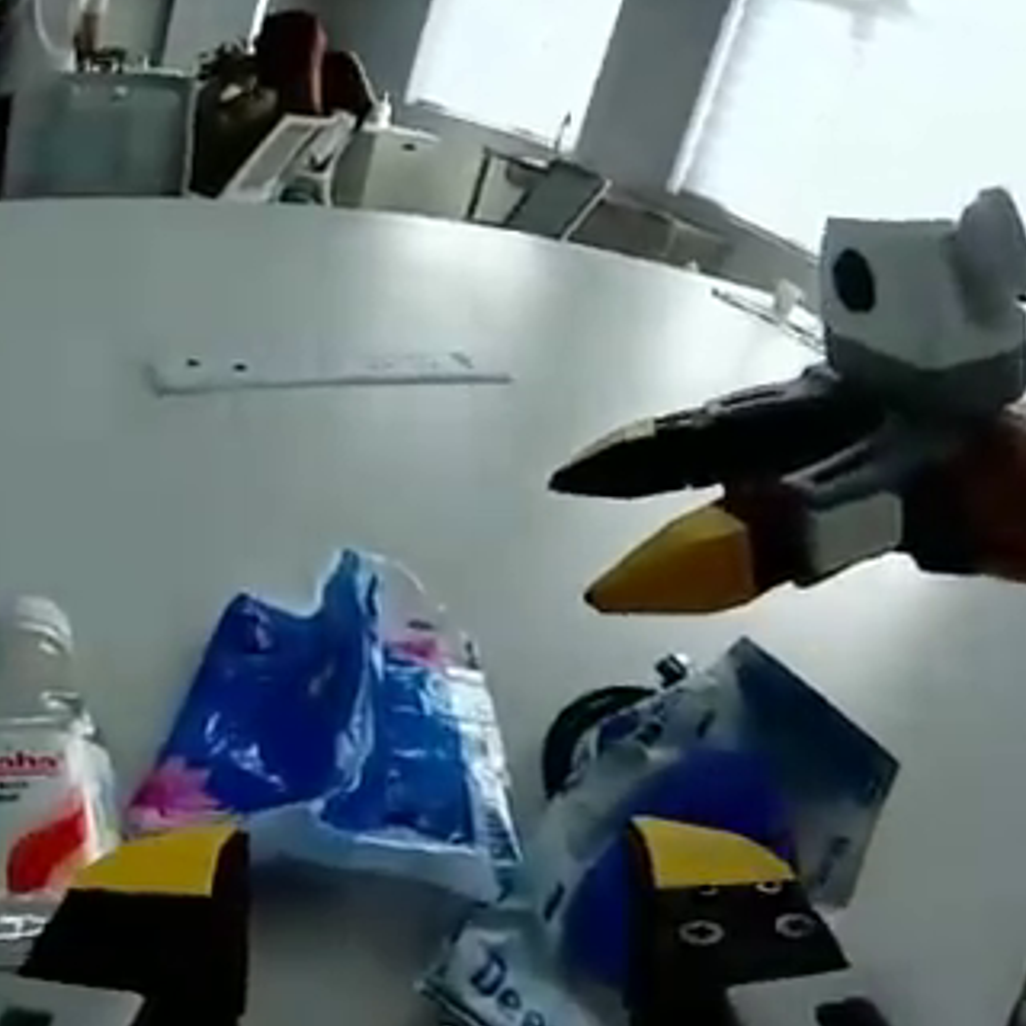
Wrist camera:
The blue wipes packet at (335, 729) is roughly 11.0 cm across.
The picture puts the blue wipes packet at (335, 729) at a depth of 19.1 cm.
